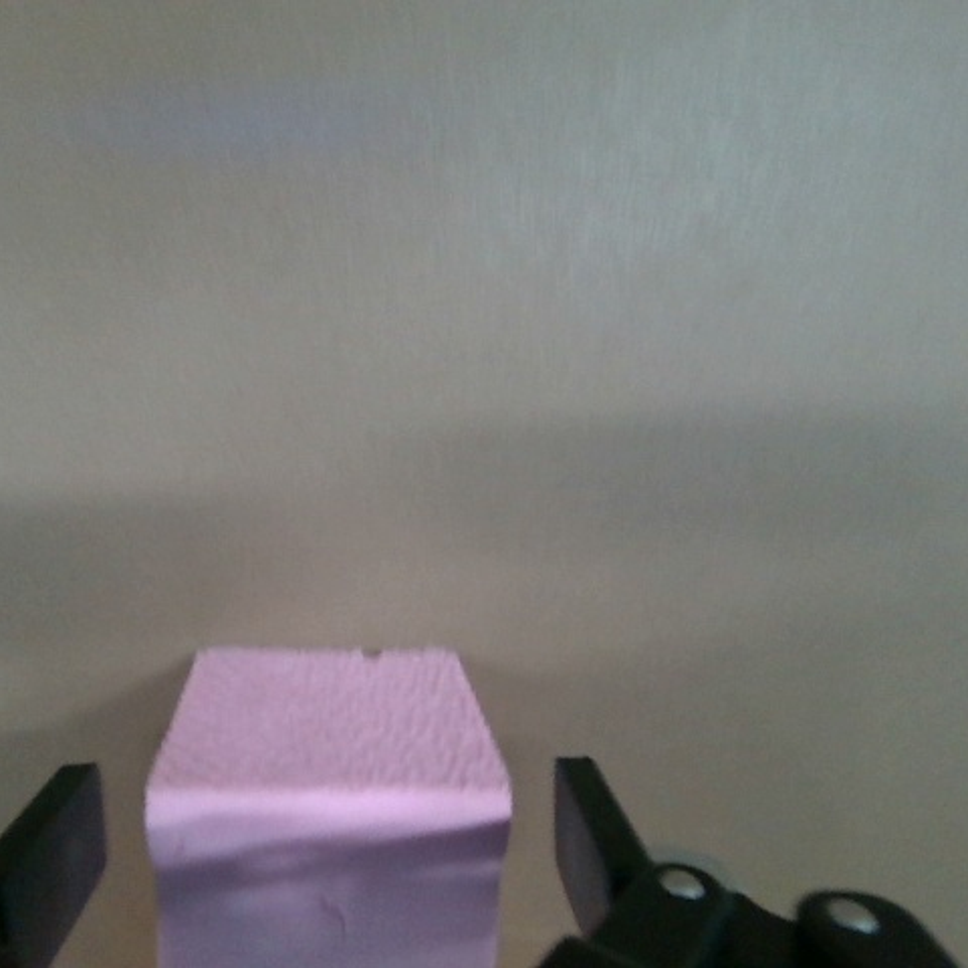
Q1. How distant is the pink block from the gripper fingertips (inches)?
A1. Close to 1.3 inches.

